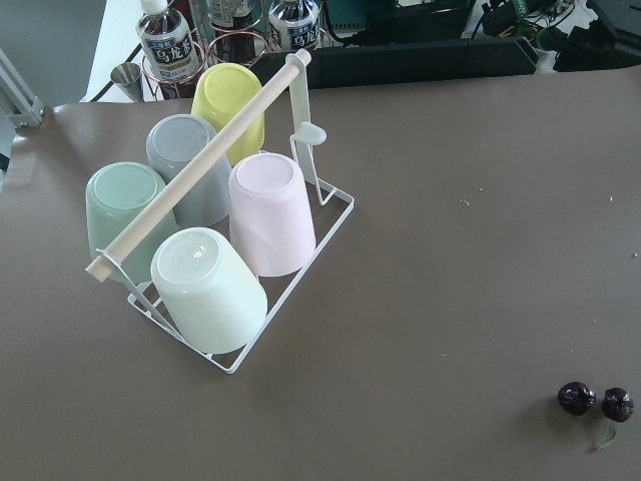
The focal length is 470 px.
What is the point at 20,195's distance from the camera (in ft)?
1.774

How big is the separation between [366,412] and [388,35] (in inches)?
23.59

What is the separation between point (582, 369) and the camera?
44.1cm

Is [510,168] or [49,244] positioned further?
[510,168]

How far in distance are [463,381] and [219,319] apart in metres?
0.242

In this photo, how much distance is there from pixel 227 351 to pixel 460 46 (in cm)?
46.8

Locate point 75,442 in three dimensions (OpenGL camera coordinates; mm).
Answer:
(-219, -178, -415)

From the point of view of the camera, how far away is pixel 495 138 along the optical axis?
573mm

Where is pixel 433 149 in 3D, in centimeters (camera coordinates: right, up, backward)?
(13.6, 11.4, -56.7)

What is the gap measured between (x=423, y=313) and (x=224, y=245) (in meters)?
0.232

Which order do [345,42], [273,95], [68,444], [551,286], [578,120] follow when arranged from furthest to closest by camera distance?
1. [345,42]
2. [578,120]
3. [551,286]
4. [68,444]
5. [273,95]

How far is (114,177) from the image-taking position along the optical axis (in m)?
0.352

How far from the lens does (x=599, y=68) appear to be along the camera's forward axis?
0.665 metres

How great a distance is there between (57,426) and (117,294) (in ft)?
0.433

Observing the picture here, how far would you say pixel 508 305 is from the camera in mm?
472

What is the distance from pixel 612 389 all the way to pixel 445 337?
0.150m

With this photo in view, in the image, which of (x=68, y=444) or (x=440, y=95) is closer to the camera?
(x=68, y=444)

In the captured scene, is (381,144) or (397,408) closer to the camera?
(397,408)

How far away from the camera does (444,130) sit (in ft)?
1.903

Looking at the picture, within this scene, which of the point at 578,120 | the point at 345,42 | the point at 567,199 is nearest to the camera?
the point at 567,199

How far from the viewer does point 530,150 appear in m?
0.564

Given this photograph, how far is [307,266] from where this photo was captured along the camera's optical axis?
0.491m

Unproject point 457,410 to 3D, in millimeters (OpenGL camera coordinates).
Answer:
(124, -152, -424)
